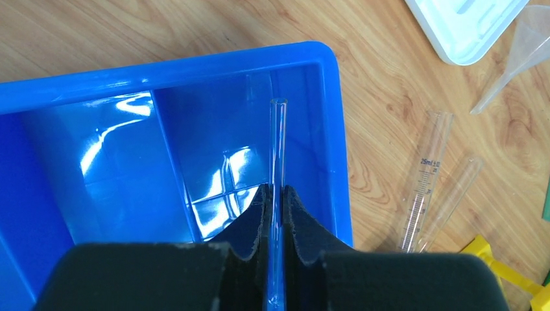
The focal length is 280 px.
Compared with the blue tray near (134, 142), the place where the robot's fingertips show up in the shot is lower.
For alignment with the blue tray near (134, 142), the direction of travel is left.
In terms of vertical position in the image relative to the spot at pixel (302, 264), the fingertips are further up.
